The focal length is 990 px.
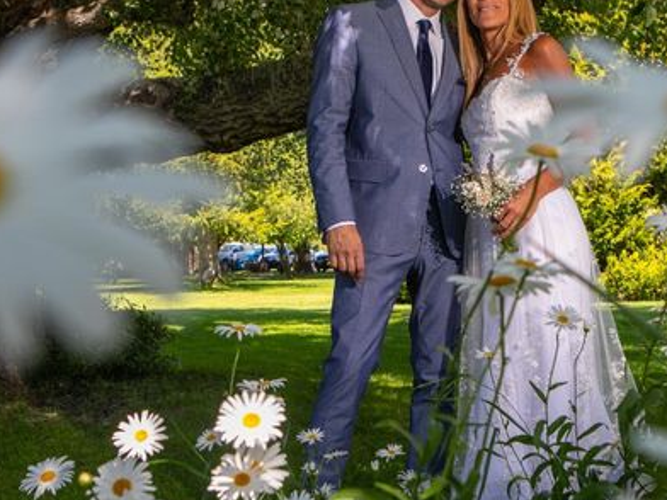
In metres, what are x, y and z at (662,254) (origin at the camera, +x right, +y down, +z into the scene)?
(4.87, 0.06, 14.35)

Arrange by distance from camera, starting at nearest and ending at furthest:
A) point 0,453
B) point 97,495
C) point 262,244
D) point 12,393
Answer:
point 97,495 < point 0,453 < point 12,393 < point 262,244

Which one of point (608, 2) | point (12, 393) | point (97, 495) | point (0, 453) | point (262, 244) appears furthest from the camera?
point (262, 244)

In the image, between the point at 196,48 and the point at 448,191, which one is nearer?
the point at 448,191

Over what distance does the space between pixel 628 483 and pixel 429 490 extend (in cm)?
91

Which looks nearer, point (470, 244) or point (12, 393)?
point (470, 244)

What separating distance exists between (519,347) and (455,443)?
2.27 m

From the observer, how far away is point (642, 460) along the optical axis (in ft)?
5.22

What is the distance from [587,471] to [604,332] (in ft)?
4.48

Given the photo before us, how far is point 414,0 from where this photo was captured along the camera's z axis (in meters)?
3.47

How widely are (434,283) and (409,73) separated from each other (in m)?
0.72

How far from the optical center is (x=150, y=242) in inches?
19.0

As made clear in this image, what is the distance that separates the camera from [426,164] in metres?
3.31

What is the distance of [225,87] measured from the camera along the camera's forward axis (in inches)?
237

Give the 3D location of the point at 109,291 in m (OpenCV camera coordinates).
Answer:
(-0.12, 0.02, 0.56)

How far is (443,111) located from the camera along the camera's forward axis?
3.38m

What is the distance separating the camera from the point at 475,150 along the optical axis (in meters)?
3.31

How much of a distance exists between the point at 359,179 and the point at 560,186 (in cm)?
67

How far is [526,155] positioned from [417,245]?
244 cm

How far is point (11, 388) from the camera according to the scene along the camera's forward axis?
20.3ft

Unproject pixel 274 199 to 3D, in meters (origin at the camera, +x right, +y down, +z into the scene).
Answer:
(-1.89, -1.63, 32.40)

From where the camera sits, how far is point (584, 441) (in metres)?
2.94
